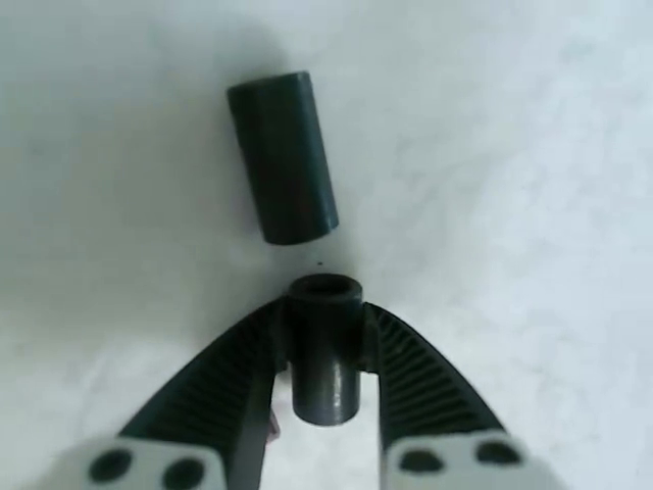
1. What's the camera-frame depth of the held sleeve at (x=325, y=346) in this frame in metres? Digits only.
0.121
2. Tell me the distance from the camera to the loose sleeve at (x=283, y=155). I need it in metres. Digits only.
0.113
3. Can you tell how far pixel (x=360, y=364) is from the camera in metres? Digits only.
0.128
